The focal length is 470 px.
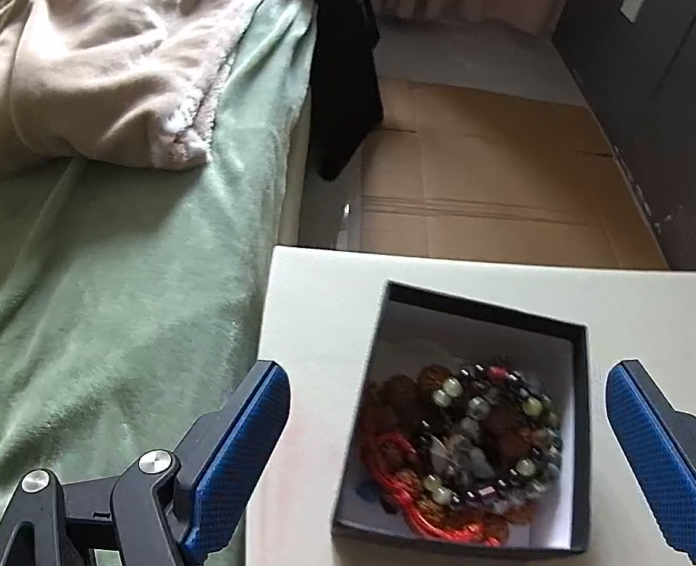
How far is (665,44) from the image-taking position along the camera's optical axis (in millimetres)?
821

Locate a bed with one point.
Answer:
(23, 303)

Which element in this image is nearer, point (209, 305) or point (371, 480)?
point (371, 480)

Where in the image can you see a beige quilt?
(61, 44)

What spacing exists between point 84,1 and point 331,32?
0.43 meters

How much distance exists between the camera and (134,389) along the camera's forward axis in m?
0.24

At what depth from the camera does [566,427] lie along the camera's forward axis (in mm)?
202

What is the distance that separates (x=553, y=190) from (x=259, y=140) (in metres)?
0.82

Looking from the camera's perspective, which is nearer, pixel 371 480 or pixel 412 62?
pixel 371 480

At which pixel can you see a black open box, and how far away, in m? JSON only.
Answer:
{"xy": [582, 440], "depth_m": 0.182}

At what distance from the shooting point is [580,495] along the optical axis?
0.17 m

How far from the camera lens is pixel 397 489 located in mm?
189

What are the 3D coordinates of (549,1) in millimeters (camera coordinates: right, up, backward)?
(639, 943, -1247)

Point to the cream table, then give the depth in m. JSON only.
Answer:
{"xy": [692, 341], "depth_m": 0.269}

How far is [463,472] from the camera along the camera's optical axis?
0.20 m

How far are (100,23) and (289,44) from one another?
0.22m

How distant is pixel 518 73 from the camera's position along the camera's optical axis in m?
1.28

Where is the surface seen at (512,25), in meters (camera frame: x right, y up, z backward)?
(0.562, 0.928, -1.423)

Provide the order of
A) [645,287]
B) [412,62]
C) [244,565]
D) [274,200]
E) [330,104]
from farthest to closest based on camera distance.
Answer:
1. [412,62]
2. [330,104]
3. [274,200]
4. [645,287]
5. [244,565]

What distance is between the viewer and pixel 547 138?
3.592ft

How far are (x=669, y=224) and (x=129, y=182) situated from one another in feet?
3.42
